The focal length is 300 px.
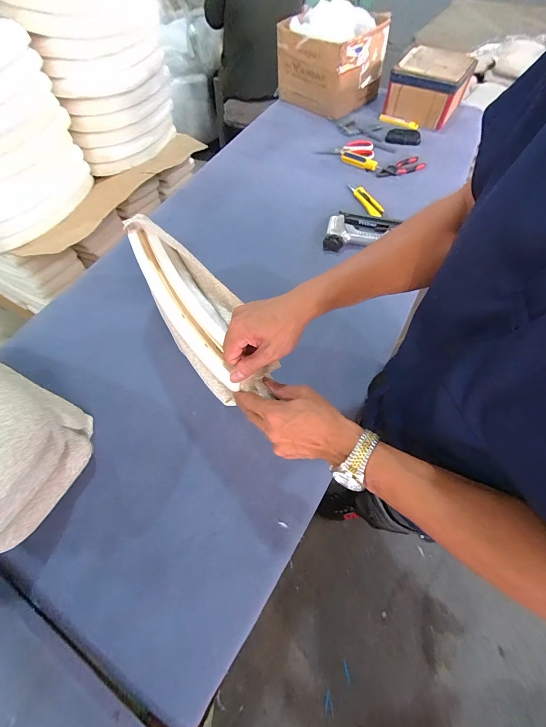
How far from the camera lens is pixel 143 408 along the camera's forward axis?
1.893 feet

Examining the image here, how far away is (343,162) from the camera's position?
3.048 feet

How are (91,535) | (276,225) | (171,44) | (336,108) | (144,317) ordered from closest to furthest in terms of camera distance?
(91,535) → (144,317) → (276,225) → (336,108) → (171,44)

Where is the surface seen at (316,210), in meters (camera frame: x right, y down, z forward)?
(0.123, -0.430, 0.837)

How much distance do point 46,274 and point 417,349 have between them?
124.5 cm

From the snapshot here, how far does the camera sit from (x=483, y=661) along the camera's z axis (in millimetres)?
962

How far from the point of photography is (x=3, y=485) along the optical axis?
13.95 inches

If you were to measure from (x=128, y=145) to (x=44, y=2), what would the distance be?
0.37 m

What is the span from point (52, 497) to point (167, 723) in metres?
0.33

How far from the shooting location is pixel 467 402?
0.808 feet

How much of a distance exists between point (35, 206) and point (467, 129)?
1.41 meters

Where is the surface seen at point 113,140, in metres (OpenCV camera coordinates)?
(-0.585, -0.819, 1.097)

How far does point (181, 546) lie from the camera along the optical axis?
0.47 metres

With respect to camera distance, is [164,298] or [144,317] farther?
[144,317]

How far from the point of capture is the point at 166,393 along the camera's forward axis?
1.943 ft

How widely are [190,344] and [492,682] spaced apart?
1.39 metres

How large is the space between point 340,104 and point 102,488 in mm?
1343

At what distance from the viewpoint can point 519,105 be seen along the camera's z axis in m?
0.26

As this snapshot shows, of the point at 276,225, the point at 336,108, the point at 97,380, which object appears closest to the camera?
the point at 97,380

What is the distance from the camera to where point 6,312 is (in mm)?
1790

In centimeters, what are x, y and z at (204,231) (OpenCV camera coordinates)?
(-18.3, -35.5, 80.3)

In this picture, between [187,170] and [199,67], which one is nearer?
[187,170]

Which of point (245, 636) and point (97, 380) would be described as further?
point (97, 380)
